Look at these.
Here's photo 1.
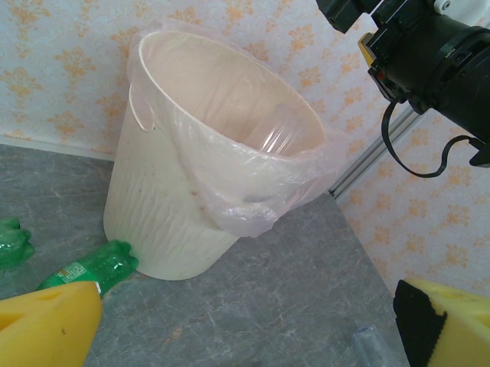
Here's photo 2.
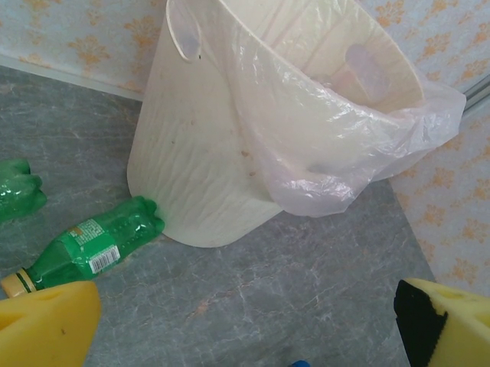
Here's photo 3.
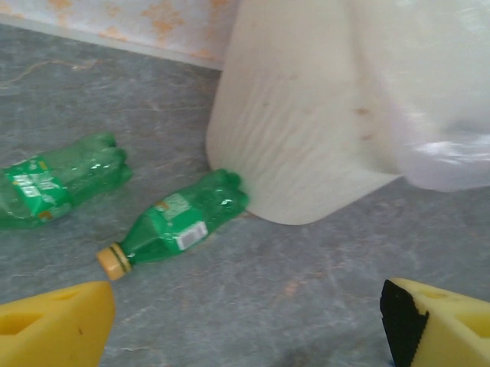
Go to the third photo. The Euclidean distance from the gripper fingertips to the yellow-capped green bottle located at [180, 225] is 0.200 m.
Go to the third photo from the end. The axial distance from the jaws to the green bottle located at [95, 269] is 0.225 m.
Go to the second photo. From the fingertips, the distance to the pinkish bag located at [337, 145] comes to 0.142 m.
